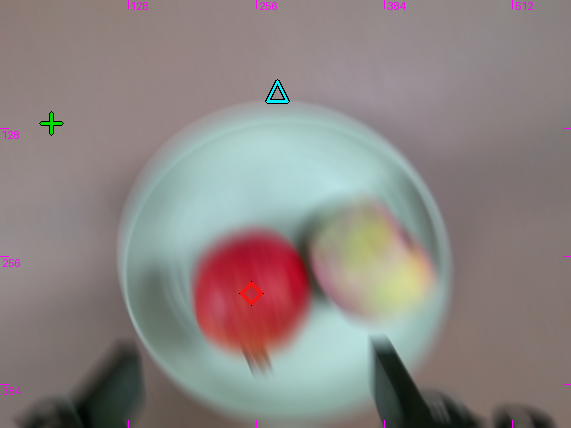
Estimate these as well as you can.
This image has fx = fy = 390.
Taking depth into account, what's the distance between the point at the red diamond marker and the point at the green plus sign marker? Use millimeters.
192
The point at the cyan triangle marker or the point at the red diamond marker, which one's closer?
point at the red diamond marker
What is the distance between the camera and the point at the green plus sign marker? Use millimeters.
277
